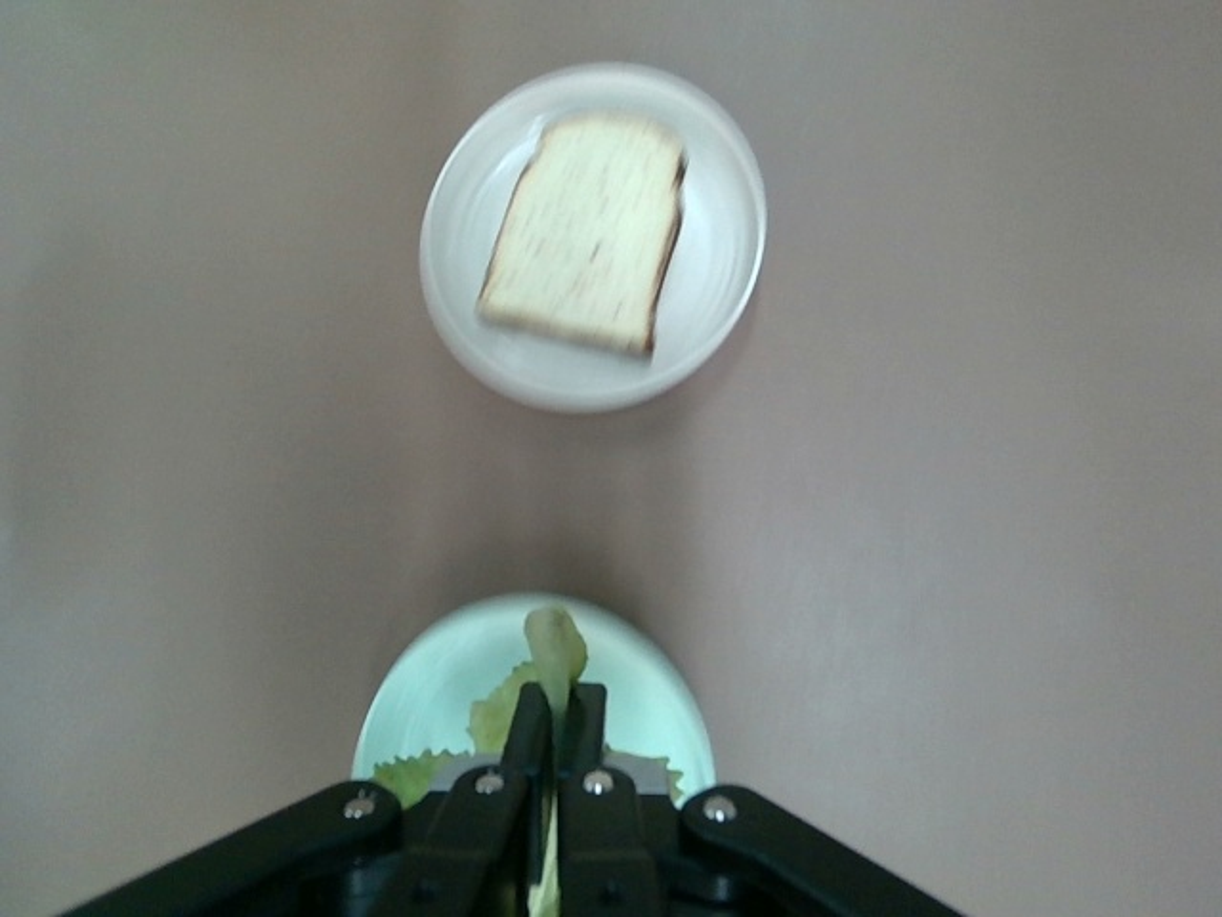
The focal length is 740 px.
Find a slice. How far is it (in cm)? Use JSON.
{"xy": [587, 237], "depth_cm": 43.1}
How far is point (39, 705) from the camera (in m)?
0.47
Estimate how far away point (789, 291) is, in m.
0.43
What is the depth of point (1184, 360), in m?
0.39
